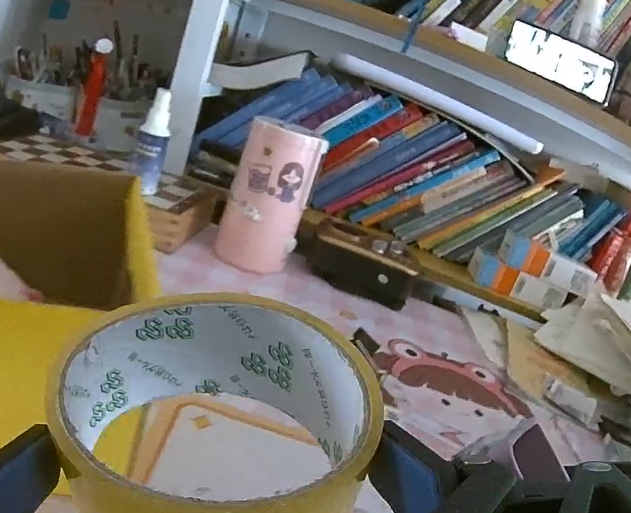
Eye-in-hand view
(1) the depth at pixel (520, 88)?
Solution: The camera is 71.8 centimetres from pixel (520, 88).
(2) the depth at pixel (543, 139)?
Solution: The camera is 80.9 centimetres from pixel (543, 139).
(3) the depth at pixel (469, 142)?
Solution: The camera is 74.7 centimetres from pixel (469, 142).
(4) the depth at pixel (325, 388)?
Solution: The camera is 15.2 centimetres from pixel (325, 388).
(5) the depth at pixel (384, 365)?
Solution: The camera is 51.8 centimetres from pixel (384, 365).
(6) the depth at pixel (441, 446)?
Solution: The camera is 42.3 centimetres from pixel (441, 446).
